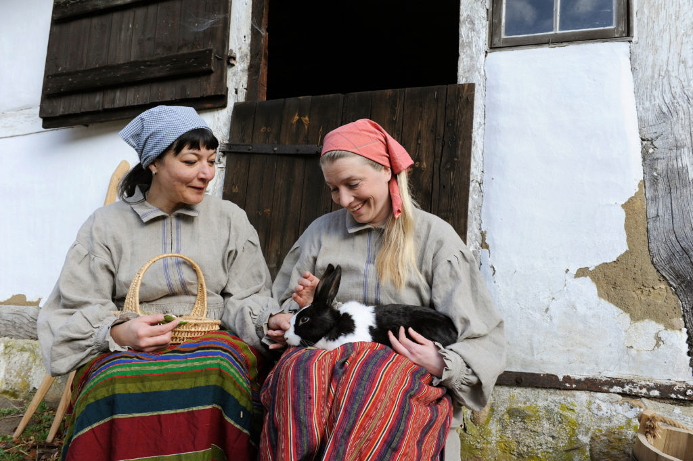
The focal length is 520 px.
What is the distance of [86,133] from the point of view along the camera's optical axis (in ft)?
14.0

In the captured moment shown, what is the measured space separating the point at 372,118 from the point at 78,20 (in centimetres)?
277

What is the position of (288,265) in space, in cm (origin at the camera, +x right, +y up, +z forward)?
(-30, -18, 273)

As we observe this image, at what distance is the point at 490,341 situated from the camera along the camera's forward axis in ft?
7.15

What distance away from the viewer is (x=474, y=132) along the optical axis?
3.06 meters

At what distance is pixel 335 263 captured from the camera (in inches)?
96.8

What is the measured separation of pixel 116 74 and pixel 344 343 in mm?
3086

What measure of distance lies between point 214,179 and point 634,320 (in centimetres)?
278

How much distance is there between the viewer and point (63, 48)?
4.30 metres

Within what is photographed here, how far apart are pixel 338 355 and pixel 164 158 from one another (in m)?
1.36

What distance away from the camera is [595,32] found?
2.94 meters

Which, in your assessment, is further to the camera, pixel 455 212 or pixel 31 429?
pixel 31 429

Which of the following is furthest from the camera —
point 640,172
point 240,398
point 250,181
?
point 250,181

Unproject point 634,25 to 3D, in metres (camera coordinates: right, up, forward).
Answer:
(1.59, 1.13, 2.88)

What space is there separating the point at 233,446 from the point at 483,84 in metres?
2.39

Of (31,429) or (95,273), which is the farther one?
(31,429)

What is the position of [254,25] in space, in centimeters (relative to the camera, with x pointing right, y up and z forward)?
(-67, 150, 380)

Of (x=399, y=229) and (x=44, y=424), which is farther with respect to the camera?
(x=44, y=424)

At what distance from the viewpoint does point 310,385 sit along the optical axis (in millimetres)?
1780

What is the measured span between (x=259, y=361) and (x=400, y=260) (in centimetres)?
81

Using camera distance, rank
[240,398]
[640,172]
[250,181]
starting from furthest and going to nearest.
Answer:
1. [250,181]
2. [640,172]
3. [240,398]

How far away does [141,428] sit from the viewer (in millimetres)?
2010

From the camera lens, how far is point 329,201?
3.30 meters
